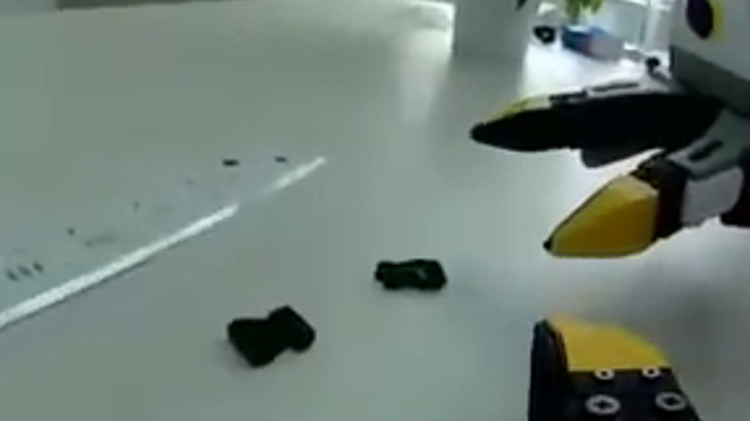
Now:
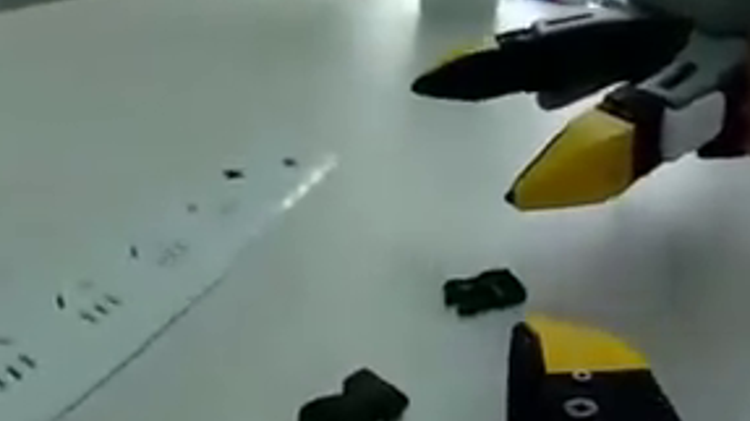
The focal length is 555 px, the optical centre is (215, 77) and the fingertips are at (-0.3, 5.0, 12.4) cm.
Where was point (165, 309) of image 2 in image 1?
[153, 246]
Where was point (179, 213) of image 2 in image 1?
[180, 185]
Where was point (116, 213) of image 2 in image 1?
[124, 187]
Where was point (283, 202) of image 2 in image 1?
[270, 187]
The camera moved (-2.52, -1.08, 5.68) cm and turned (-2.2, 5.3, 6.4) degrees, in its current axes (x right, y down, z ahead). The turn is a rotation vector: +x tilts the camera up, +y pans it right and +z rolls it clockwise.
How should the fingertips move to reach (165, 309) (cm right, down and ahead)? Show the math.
In image 1: (153, 246)
Lens distortion: too large to triangulate
Depth ≈ 18.7 cm
Right of the camera ≈ -1.8 cm
Down from the camera ≈ 8.3 cm
Offset = (right, down, depth) - fingertips = (-1.8, 8.3, 18.7) - (-0.3, 5.0, 12.4) = (-1.5, 3.3, 6.3) cm
Is that point where the fingertips would close? no
